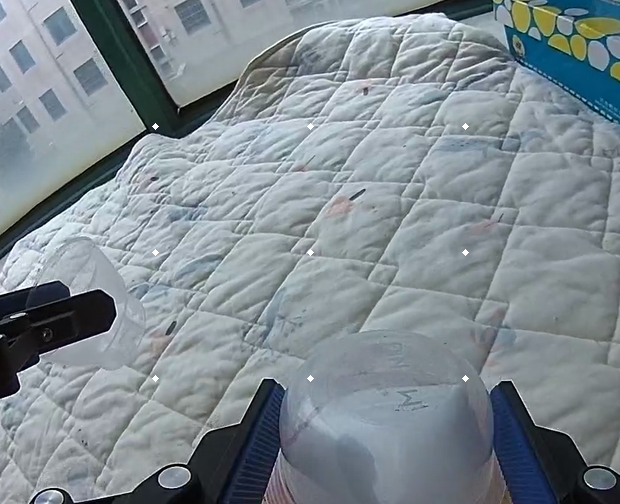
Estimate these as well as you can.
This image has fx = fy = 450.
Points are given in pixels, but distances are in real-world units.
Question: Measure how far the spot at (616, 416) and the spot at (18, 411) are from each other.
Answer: 0.491 metres

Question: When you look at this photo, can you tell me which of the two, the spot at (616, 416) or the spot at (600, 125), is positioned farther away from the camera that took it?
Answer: The spot at (600, 125)

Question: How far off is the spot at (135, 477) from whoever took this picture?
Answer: 0.257 metres

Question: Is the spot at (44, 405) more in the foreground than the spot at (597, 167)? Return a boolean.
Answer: False

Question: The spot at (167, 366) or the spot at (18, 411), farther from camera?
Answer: The spot at (18, 411)

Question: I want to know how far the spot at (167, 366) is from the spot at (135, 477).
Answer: 0.086 metres

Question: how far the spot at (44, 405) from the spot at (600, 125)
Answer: 0.542 metres

